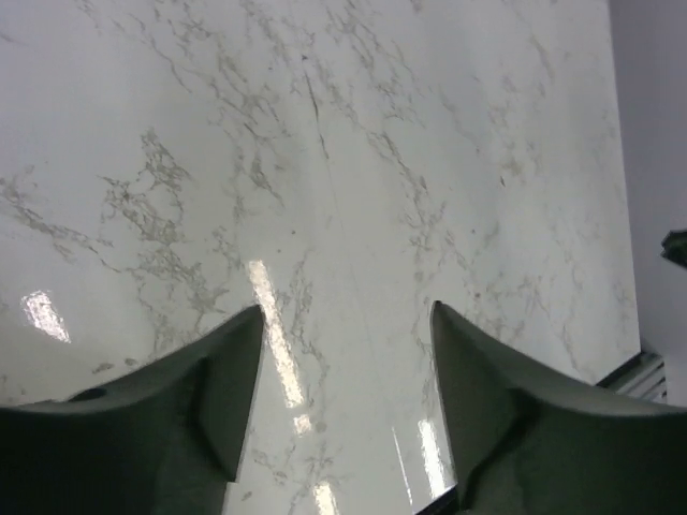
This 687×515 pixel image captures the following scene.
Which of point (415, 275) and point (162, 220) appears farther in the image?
point (415, 275)

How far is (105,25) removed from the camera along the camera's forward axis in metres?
0.320

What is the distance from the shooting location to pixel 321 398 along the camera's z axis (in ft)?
1.424

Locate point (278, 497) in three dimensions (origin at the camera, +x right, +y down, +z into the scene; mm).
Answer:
(-71, 239, 419)

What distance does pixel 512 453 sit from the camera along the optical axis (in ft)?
0.248

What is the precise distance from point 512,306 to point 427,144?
0.249 meters

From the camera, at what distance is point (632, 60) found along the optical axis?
26.00 inches

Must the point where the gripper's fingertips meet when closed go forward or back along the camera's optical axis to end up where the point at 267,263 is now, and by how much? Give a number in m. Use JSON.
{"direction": "forward", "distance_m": 0.247}

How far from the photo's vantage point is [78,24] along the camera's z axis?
312mm

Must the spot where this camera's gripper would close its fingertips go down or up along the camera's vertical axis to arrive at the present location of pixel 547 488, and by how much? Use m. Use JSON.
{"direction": "down", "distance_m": 0.017}

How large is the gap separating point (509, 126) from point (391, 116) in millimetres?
183

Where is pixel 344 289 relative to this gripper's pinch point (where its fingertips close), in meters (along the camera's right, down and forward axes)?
(-0.004, 0.012, 0.288)

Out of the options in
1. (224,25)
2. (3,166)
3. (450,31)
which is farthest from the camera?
(450,31)

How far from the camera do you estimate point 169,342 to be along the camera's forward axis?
35.9 cm

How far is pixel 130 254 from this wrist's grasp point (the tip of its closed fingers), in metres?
0.261

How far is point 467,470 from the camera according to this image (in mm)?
104

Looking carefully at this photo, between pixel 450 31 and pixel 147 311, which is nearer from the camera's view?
pixel 147 311

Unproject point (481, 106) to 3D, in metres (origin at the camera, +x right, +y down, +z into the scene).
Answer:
(0.161, -0.186, 0.511)

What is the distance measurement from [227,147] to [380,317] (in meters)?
0.234

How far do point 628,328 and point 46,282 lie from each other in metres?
0.813

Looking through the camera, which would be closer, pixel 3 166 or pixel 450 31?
pixel 3 166

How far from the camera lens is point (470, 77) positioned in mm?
500

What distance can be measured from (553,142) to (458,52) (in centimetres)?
19.7

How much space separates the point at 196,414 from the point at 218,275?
0.302 meters

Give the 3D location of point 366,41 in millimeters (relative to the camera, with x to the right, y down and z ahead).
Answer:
(17, -224, 430)

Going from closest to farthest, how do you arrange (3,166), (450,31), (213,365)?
(213,365) < (3,166) < (450,31)

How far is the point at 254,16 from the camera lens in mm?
374
